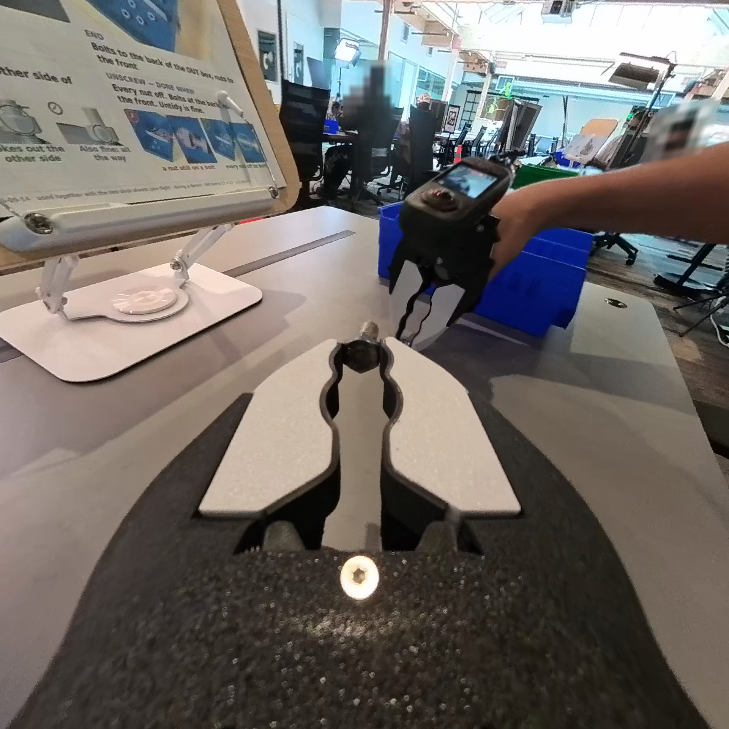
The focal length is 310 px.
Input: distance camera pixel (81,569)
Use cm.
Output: 16.4cm
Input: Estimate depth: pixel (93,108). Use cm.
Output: 21.0cm
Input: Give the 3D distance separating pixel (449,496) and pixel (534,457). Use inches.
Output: 1.0in
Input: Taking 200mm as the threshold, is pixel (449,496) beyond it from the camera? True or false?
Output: false
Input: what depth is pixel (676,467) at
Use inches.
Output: 10.7in
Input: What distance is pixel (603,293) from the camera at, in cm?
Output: 58.0cm
